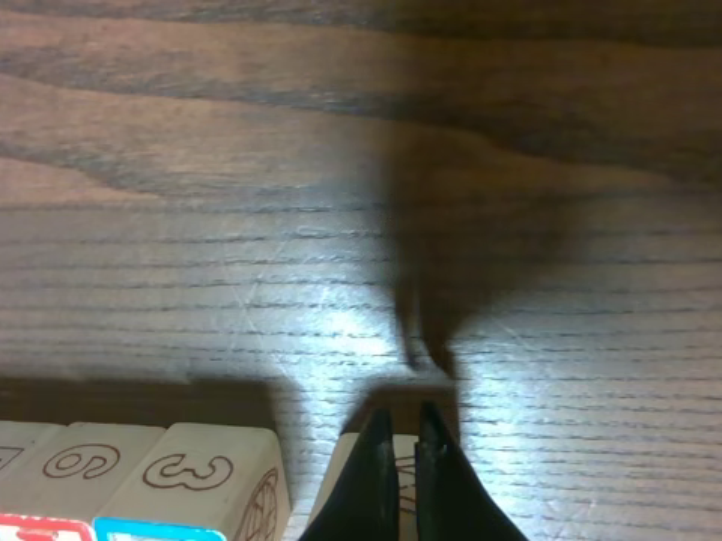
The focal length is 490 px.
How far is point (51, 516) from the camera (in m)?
0.103
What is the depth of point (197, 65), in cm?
9.4
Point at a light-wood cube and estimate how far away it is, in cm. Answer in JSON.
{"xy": [203, 493], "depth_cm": 10.4}
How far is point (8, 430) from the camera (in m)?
0.130
